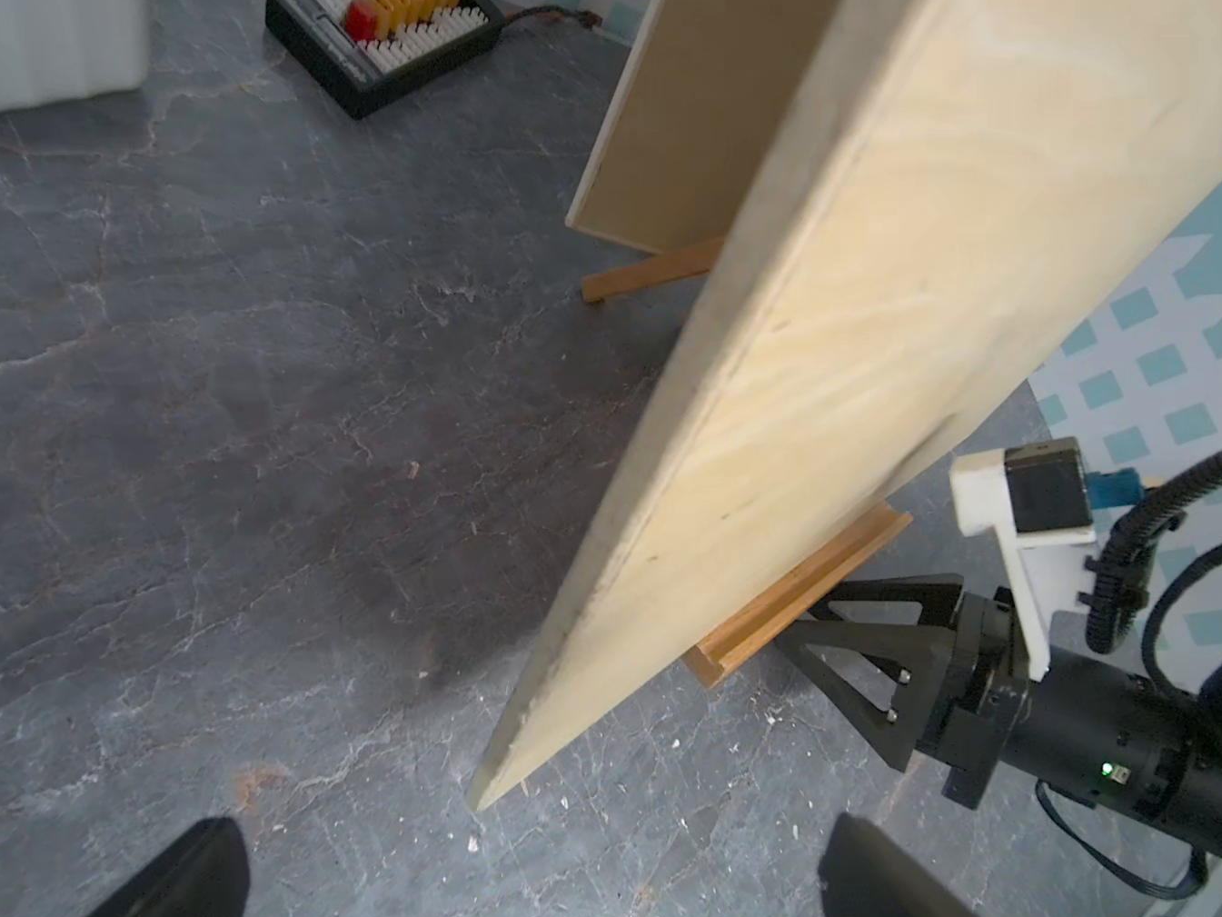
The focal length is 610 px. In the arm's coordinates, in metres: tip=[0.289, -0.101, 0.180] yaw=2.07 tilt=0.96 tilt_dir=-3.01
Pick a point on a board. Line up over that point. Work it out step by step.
Board: pixel (1008, 132)
Spot straight below the gripper: (329, 814)
Error right in the image ≈ 0.044 m
Error up in the image ≈ 0.095 m
Image right, in the arm's axes = (cos(yaw), sin(yaw)) = (cos(2.07), sin(2.07)) = (-0.479, 0.878)
Image up, in the arm's axes = (-sin(yaw), cos(yaw)) = (-0.878, -0.479)
Move = error right · image right + error up · image up = 0.044 · (-0.479, 0.878) + 0.095 · (-0.878, -0.479) = (-0.104, -0.007) m
Goal = tip + move = (0.289, -0.101) + (-0.104, -0.007) = (0.185, -0.108) m
Length of the move = √((-0.104)² + (-0.007)²) = 0.104 m
Lined up before the move (within 0.02 m)? 0.104 ≥ 0.02, so no
